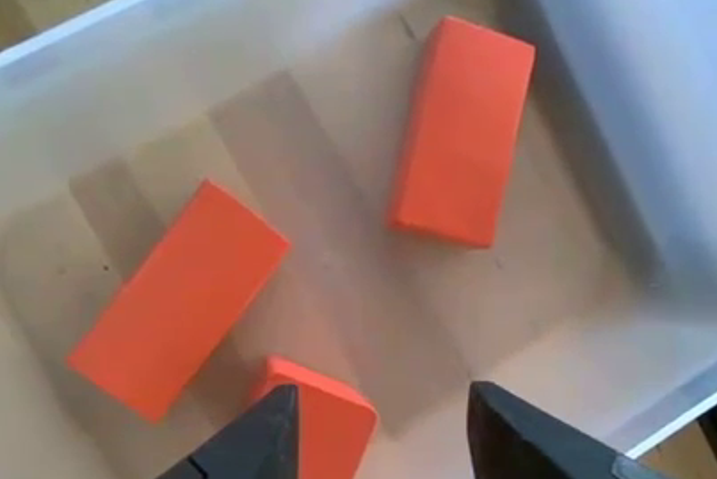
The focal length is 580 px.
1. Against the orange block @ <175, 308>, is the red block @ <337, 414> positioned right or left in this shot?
right
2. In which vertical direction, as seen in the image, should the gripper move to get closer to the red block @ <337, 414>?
down
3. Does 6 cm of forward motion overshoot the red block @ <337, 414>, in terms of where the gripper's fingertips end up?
yes
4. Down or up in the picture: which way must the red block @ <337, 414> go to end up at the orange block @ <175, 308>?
up
